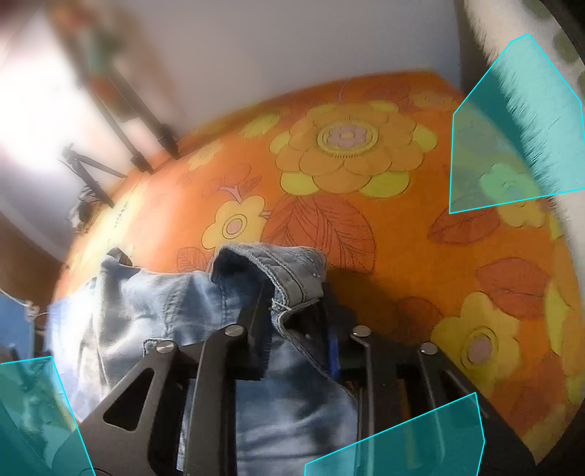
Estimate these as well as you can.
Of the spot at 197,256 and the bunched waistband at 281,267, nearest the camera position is the bunched waistband at 281,267.
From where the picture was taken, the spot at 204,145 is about 12.9 inches away.
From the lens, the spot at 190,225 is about 8.8 inches away.
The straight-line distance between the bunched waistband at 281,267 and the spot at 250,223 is 3.8 inches.
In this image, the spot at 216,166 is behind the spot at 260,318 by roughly 7.1 inches.
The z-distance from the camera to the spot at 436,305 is 4.2 inches.
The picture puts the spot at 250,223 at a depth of 7.5 inches.
